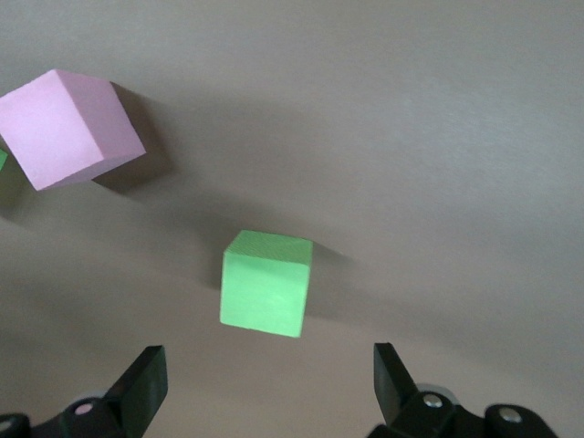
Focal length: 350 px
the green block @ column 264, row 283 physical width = 0.06 metres
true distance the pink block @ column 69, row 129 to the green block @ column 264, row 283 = 0.17 metres
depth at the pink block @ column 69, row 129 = 0.23 metres
